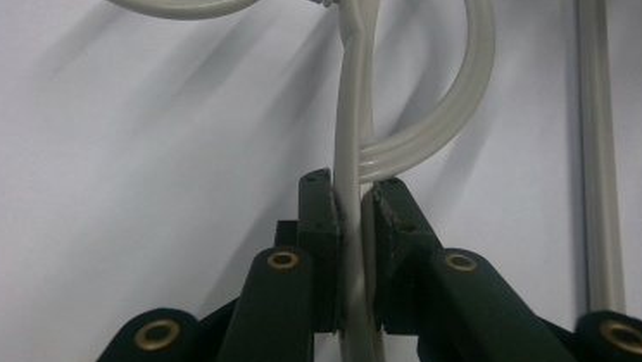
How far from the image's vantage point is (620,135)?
5.42 inches

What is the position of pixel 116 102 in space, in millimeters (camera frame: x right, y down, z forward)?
(-81, -31, 146)

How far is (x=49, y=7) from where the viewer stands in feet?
0.540

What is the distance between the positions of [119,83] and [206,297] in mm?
94

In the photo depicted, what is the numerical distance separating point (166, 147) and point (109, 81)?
0.135 feet

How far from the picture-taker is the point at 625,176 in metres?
0.132

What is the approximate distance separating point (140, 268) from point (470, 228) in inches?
4.34

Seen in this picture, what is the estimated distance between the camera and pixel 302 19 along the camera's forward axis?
16.0 centimetres

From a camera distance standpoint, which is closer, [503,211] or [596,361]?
[596,361]

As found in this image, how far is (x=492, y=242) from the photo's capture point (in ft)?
0.409

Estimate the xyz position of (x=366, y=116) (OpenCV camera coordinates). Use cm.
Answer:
(1.1, -1.6, 9.3)

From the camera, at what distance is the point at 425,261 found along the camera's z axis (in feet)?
0.230

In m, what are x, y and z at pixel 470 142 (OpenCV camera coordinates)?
(0.055, -0.014, 0.138)

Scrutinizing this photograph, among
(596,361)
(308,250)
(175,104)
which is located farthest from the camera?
(175,104)

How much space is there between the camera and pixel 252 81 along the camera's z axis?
149 mm

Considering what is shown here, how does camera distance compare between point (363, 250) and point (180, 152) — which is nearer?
point (363, 250)

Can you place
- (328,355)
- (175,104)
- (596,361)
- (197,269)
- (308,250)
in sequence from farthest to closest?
(175,104) → (197,269) → (328,355) → (308,250) → (596,361)

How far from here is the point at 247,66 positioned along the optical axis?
15.2 centimetres

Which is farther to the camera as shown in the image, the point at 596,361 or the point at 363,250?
the point at 363,250

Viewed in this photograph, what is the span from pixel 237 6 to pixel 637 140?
146mm

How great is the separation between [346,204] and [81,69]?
0.438 feet

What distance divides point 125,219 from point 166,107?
0.046 meters

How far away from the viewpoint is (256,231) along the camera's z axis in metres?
0.127
